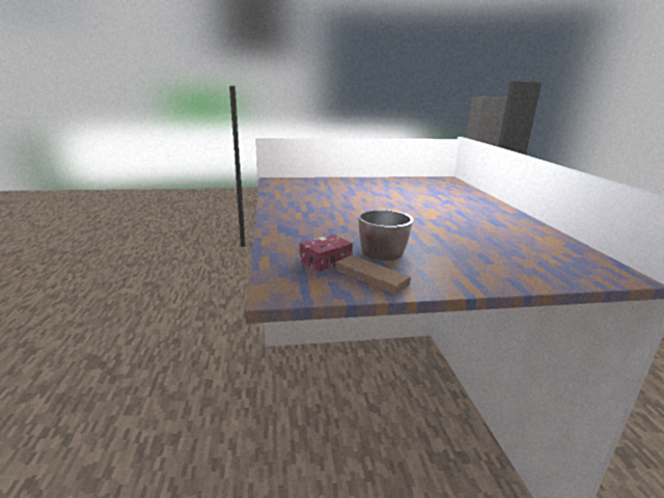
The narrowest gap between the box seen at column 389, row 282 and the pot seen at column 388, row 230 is 5 cm.
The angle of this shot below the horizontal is 23 degrees.
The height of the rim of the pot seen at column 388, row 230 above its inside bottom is 9 cm.
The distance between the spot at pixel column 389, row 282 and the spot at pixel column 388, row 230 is 16 cm.
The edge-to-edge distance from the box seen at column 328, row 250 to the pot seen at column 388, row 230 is 4 cm.
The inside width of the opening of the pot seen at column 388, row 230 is 13 cm.
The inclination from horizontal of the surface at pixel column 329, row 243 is 1 degree.
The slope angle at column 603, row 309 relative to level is 90 degrees.
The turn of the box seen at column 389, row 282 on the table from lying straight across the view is 42 degrees.
